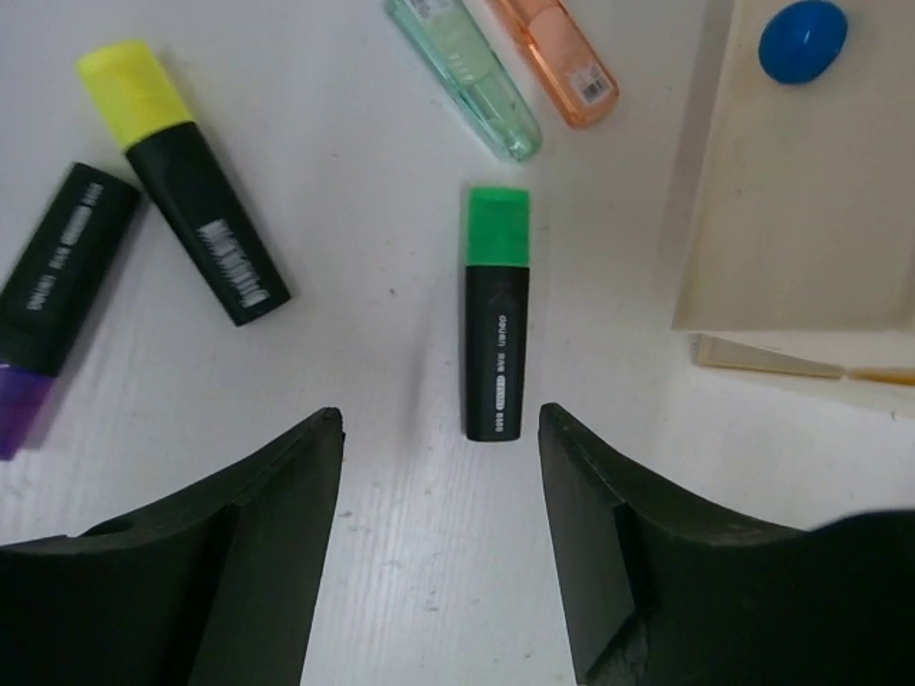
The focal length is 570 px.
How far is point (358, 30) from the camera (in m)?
0.23
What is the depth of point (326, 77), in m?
0.22
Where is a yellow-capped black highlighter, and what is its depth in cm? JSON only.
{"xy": [137, 100], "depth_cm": 19.4}
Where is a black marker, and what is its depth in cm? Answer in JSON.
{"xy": [496, 286], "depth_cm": 22.8}
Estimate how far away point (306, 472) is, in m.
0.11
